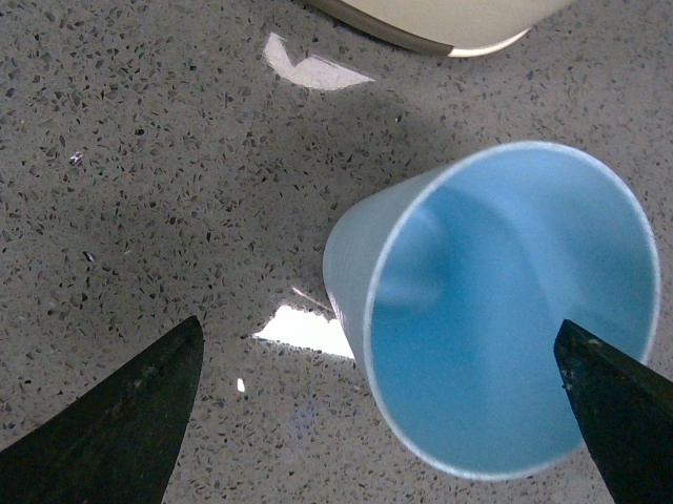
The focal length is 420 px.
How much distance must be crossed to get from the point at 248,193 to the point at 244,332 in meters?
0.05

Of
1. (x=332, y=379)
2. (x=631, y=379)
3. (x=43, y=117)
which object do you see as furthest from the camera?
(x=332, y=379)

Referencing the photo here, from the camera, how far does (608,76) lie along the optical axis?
0.20 m

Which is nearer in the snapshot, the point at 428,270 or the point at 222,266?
the point at 222,266

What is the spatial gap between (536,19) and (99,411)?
0.536ft

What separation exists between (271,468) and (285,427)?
0.057 feet

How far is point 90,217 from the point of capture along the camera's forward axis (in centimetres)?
14.1

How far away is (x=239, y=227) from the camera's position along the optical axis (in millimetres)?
155

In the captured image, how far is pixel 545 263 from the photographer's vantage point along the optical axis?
0.420 feet

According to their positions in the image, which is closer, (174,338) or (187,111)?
(174,338)

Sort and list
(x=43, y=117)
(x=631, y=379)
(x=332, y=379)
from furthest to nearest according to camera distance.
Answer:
(x=332, y=379) > (x=43, y=117) > (x=631, y=379)

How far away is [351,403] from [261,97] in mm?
126

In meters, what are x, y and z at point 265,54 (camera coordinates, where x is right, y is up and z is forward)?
(-0.026, 0.074, 0.152)

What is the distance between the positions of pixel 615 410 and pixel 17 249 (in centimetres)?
17.1

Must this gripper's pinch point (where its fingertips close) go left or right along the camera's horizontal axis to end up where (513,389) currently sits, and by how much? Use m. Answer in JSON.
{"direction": "right", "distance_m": 0.040}

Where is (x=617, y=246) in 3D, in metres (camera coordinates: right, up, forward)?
(0.070, 0.003, 0.103)

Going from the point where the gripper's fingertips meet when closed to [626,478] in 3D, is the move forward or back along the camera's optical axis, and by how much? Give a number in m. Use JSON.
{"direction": "back", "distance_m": 0.022}

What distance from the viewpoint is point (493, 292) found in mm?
147

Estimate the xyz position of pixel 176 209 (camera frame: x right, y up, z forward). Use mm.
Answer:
(-57, 17, 148)

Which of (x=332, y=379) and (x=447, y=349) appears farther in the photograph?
(x=332, y=379)

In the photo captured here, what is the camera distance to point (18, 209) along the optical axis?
0.14 m

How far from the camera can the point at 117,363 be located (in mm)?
148

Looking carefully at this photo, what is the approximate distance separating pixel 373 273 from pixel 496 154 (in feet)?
0.13

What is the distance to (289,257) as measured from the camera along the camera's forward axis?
16.2 centimetres

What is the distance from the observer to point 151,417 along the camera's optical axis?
0.08 metres

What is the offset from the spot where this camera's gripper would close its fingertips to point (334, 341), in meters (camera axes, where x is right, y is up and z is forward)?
(-0.011, -0.015, 0.068)

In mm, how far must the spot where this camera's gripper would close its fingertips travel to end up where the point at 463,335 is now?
58
